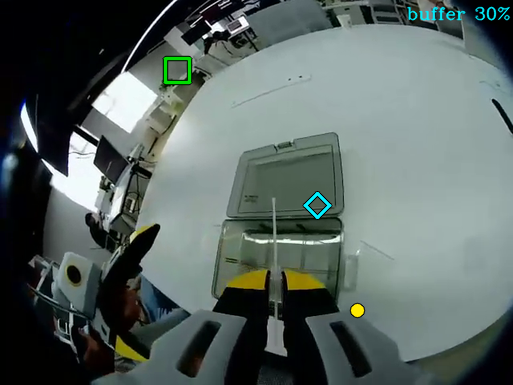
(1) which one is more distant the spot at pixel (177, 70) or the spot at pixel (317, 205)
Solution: The spot at pixel (177, 70), by depth.
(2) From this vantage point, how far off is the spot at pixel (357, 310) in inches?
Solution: That's 5.7 inches.
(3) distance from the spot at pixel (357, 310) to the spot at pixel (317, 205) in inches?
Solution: Around 5.6 inches, point to point.
